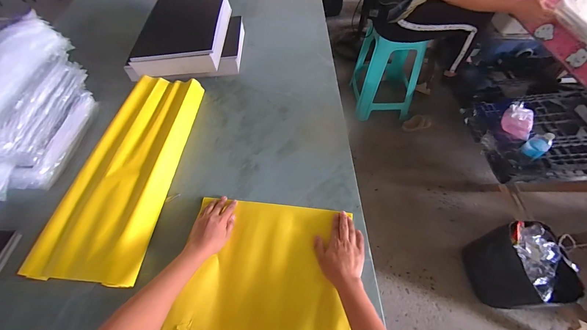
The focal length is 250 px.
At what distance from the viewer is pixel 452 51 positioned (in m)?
1.830

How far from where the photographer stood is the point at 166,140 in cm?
68.3

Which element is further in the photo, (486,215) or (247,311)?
(486,215)

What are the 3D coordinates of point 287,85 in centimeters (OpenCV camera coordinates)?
(-1.9, -27.1, 84.6)

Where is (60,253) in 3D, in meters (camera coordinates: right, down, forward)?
(-0.527, 0.200, 0.564)

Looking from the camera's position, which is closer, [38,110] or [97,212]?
[97,212]

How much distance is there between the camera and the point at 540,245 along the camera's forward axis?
39.60 inches

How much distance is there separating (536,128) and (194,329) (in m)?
1.908

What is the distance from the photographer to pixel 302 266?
1.705ft

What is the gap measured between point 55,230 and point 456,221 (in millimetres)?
1828

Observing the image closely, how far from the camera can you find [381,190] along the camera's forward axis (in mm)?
1560

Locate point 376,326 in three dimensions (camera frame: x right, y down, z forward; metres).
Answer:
(0.131, 0.254, 0.392)

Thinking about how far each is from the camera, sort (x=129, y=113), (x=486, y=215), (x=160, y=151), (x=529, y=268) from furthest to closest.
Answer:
(x=486, y=215) > (x=529, y=268) > (x=129, y=113) > (x=160, y=151)

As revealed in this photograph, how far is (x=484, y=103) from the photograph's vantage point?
1487mm

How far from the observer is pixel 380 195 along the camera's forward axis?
5.066 feet

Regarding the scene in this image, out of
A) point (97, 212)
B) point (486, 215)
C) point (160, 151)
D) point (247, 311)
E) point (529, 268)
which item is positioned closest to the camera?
point (247, 311)

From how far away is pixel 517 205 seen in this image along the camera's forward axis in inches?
50.74

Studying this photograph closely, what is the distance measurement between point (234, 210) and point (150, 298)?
23.8cm

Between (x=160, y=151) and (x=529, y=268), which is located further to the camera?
(x=529, y=268)

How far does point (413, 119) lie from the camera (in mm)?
1793

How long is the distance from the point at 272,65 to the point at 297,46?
149 mm

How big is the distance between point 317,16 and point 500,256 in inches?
50.55

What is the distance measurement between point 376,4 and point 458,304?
1526 mm
